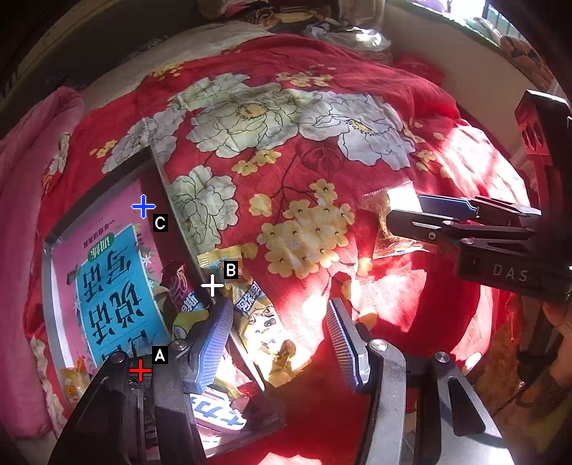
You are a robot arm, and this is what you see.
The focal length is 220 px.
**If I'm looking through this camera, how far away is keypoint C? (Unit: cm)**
roughly 20.8 cm

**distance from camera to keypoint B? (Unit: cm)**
roughly 14.8 cm

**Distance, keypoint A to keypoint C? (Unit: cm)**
roughly 19.8 cm

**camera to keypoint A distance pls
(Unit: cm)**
roughly 6.2 cm

